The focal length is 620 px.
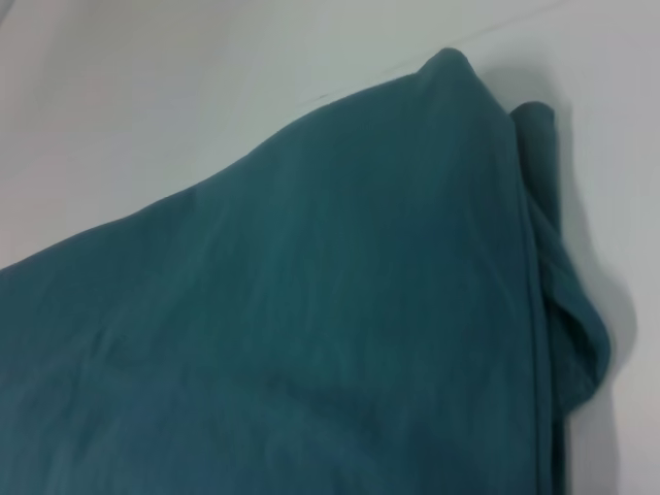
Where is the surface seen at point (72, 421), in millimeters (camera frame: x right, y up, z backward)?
(-149, -97, -357)

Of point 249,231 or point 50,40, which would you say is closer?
point 249,231

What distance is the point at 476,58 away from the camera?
34.0 cm

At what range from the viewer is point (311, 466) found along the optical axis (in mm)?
244

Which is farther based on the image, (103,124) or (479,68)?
(103,124)

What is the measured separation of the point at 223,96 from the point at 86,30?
38.1 centimetres

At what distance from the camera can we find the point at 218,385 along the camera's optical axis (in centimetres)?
30.2

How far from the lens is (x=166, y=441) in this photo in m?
0.302

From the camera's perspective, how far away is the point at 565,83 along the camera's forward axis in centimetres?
29.6

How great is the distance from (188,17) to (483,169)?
0.440 m

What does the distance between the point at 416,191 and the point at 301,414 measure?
0.355 ft

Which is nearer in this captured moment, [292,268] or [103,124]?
[292,268]

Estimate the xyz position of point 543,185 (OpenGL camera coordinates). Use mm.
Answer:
(88, 27, -265)

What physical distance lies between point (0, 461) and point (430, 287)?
11.61 inches

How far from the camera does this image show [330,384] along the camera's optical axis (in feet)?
0.864

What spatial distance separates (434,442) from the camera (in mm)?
220

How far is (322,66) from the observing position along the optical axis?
16.66 inches
